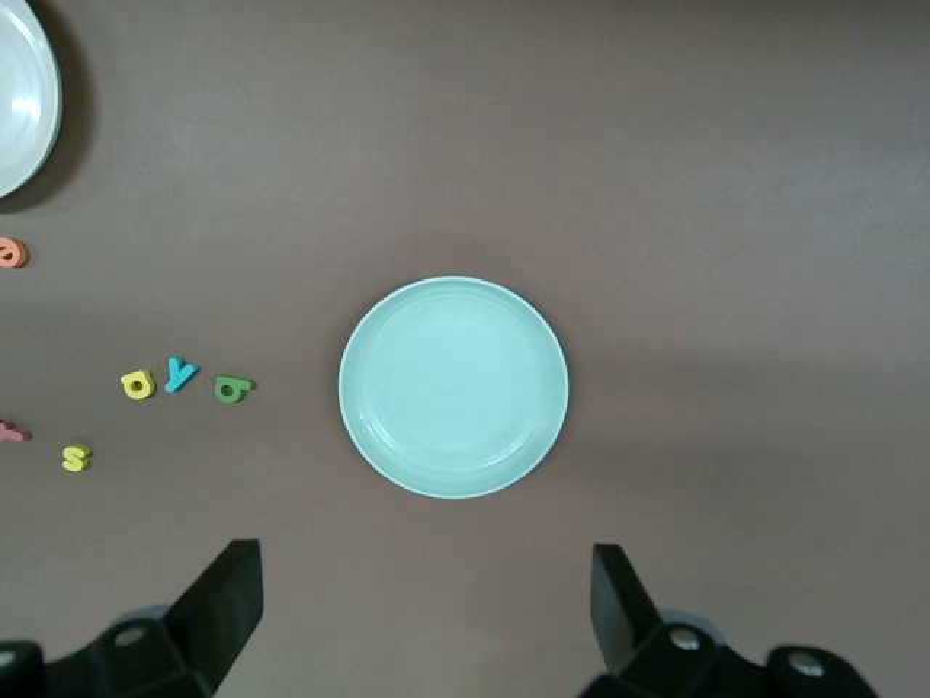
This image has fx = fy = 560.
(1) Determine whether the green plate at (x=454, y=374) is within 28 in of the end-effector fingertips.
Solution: yes
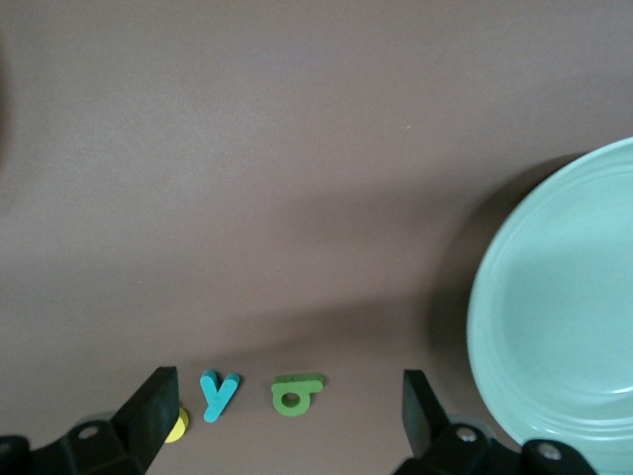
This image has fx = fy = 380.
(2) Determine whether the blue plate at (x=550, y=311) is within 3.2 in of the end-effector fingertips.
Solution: no
